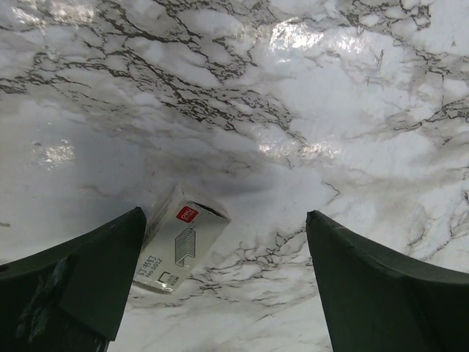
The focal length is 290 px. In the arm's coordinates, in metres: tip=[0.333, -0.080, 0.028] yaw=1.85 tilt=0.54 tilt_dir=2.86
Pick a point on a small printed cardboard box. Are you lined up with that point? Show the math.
Small printed cardboard box: pixel (191, 220)
Spot straight below the gripper: (224, 215)
Offset right in the image ~ -0.017 m
Offset up in the image ~ 0.003 m
Image right, in the arm's axes = (cos(yaw), sin(yaw)) = (cos(1.85), sin(1.85)) = (-0.276, 0.961)
Image up, in the arm's axes = (-sin(yaw), cos(yaw)) = (-0.961, -0.276)
Move = offset right * image right + offset up * image up = -0.017 * (-0.276, 0.961) + 0.003 * (-0.961, -0.276) = (0.002, -0.017) m
Target = tip + move = (0.333, -0.080) + (0.002, -0.017) = (0.335, -0.097) m
Distance to move = sqrt(0.002**2 + (-0.017)**2) = 0.017 m
Lined up (within 0.02 m)? 0.017 < 0.02, so yes
